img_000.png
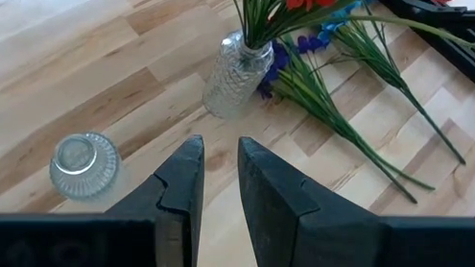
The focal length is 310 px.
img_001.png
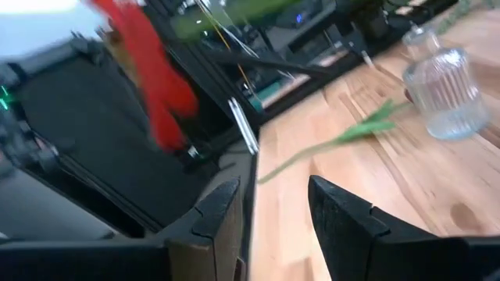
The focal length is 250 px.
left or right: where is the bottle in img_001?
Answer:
right
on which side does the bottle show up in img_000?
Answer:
left
